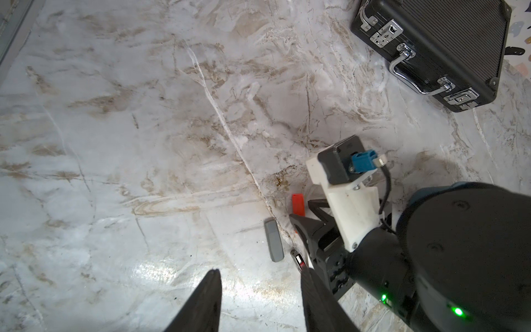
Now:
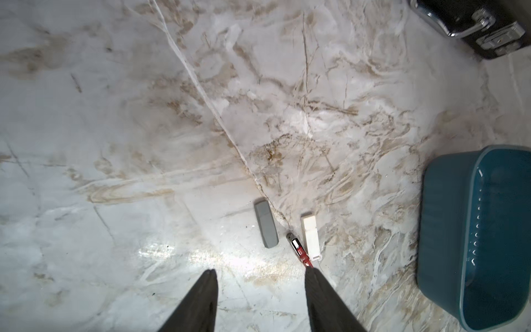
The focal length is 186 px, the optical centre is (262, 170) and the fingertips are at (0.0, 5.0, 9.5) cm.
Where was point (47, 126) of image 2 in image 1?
[109, 152]
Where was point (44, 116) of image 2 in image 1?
[108, 145]
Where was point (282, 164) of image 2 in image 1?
[288, 189]
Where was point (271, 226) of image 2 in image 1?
[278, 243]
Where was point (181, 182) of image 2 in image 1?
[206, 201]
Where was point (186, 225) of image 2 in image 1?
[207, 238]
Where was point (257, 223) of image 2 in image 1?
[266, 239]
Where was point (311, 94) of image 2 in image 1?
[312, 134]
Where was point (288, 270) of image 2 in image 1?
[291, 284]
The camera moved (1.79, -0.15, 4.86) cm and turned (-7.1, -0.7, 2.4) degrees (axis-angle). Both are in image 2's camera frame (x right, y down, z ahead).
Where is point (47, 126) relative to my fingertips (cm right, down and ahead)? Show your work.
In image 1: (109, 152)
Lens distortion: small
With the camera's turn undone = (109, 152) rotated by (7.1, 0.7, -2.4) degrees = (109, 135)
Disparity in x = 109 - 47 = 62 px
Pixels from centre = 109 - 262 = -153 px
Depth = (focal length · move right - pixels from centre · move ahead) / disparity = (186 · 1.79 - (-153) · 4.86) / 62 = (332.94 - (-743.58)) / 62 = 1076.52 / 62 = 17.4 cm
Right of the camera = (x - centre x) · depth / focal length = (47 - 262) · 17.4 / 186 = -20.1 cm
Down from the camera = (y - centre y) · depth / focal length = (126 - 170) · 17.4 / 186 = -4.1 cm
Offset = (right, down, depth) - fingertips = (-20.1, -4.1, 17.4) - (0.0, 5.0, 9.5) = (-20.1, -9.1, 7.9) cm
Between the fingers? no
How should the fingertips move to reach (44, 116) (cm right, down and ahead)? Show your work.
In image 1: (108, 145)
Lens distortion: small
With the camera's turn undone = (108, 145) rotated by (7.1, 0.7, -2.4) degrees = (107, 128)
Disparity in x = 107 - 44 = 63 px
Pixels from centre = 107 - 262 = -155 px
Depth = (focal length · move right - pixels from centre · move ahead) / disparity = (186 · 1.79 - (-155) · 4.86) / 63 = (332.94 - (-753.3)) / 63 = 1086.24 / 63 = 17.2 cm
Right of the camera ≈ -20.2 cm
Down from the camera ≈ -4.8 cm
Offset = (right, down, depth) - fingertips = (-20.2, -4.8, 17.2) - (0.0, 5.0, 9.5) = (-20.2, -9.8, 7.7) cm
Between the fingers? no
